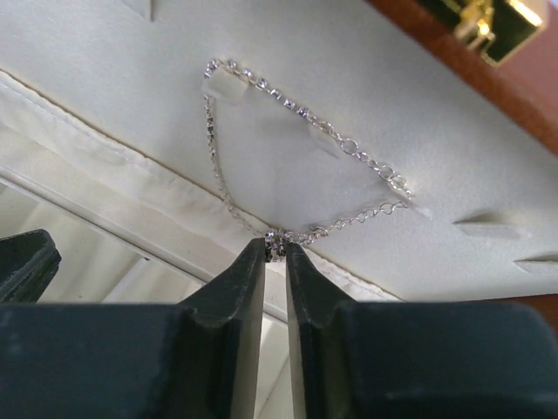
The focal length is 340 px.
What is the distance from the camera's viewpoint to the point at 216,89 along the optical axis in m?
0.083

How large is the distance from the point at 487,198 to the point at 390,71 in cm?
4.2

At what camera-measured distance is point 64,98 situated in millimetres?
122

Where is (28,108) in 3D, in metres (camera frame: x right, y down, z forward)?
(-0.101, -0.040, 0.136)

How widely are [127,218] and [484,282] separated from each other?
0.162 metres

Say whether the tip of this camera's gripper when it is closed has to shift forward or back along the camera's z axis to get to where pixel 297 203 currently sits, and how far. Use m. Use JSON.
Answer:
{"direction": "back", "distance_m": 0.029}

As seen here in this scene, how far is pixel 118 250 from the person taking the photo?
0.223 meters

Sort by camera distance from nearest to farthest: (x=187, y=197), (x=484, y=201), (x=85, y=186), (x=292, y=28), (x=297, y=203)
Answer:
(x=292, y=28)
(x=484, y=201)
(x=297, y=203)
(x=187, y=197)
(x=85, y=186)

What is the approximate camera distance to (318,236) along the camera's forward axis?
138mm

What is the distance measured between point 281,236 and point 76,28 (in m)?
0.101

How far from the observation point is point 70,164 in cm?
16.9

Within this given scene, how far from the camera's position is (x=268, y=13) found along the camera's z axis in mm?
61

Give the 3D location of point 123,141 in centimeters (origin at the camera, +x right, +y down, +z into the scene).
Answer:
(-6.2, -2.6, 13.4)

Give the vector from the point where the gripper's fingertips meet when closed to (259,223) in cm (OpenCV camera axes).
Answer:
(-0.6, -1.2, -0.1)

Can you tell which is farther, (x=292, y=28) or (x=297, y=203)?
(x=297, y=203)

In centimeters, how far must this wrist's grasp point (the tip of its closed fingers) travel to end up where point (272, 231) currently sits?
0.8

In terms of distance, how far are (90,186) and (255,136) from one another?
0.383 feet

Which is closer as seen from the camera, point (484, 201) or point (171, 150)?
point (484, 201)

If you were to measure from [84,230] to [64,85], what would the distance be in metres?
0.129

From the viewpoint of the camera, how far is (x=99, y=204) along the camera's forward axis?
0.565ft

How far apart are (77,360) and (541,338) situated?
44 mm

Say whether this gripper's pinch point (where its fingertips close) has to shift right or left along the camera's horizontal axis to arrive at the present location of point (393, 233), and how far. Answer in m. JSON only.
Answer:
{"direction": "right", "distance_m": 0.040}

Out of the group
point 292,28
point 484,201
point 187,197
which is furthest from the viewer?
point 187,197

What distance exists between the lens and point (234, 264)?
0.112 meters

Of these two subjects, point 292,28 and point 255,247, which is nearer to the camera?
point 292,28

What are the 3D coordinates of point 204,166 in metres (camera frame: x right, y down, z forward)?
(-0.028, -0.016, 0.125)

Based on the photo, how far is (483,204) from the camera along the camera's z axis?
0.083 metres
